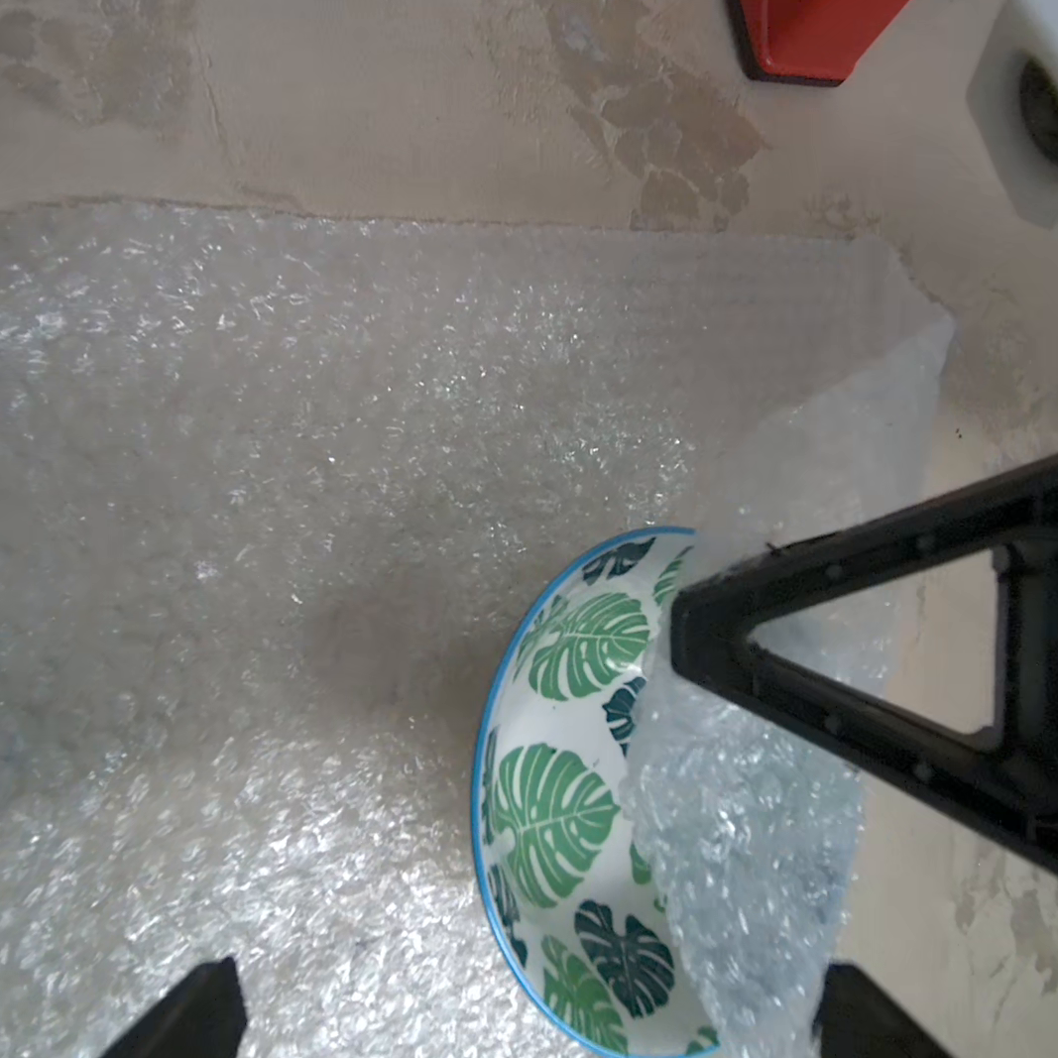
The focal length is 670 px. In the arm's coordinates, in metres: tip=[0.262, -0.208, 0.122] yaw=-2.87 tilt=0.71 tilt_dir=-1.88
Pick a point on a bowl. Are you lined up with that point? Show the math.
Bowl: pixel (558, 811)
Spot straight below the gripper: (380, 794)
Error right in the image ≈ 0.051 m
Error up in the image ≈ -0.007 m
Image right, in the arm's axes = (cos(yaw), sin(yaw)) = (cos(-2.87), sin(-2.87)) = (-0.963, -0.268)
Image up, in the arm's axes = (-sin(yaw), cos(yaw)) = (0.268, -0.963)
Move = error right × image right + error up × image up = 0.051 × (-0.963, -0.268) + (-0.007) × (0.268, -0.963) = (-0.051, -0.007) m
Goal = tip + move = (0.262, -0.208) + (-0.051, -0.007) = (0.211, -0.215) m
Distance to move = √((-0.051)² + (-0.007)²) = 0.051 m
Lined up (within 0.02 m)? 0.051 ≥ 0.02, so no
